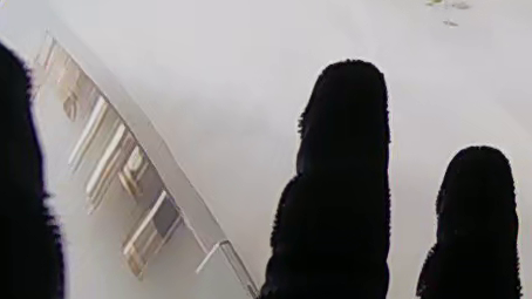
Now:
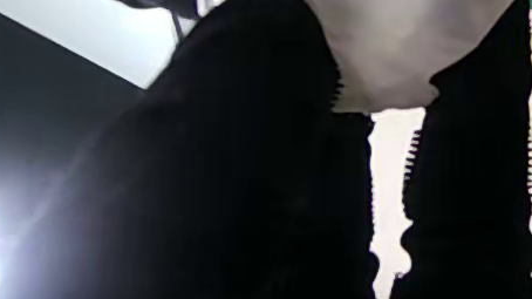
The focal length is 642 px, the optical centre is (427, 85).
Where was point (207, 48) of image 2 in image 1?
on the gripper
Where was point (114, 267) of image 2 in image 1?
on the gripper
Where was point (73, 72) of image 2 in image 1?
out of view
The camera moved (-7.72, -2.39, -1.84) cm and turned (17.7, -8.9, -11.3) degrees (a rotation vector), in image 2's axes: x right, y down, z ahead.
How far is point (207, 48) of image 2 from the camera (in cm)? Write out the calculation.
Same point in image 1: it moves with the camera, so can't triangulate
Estimated depth: about 7.4 cm
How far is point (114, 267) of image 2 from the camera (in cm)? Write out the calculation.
Same point in image 1: it moves with the camera, so can't triangulate
Estimated depth: about 5.5 cm
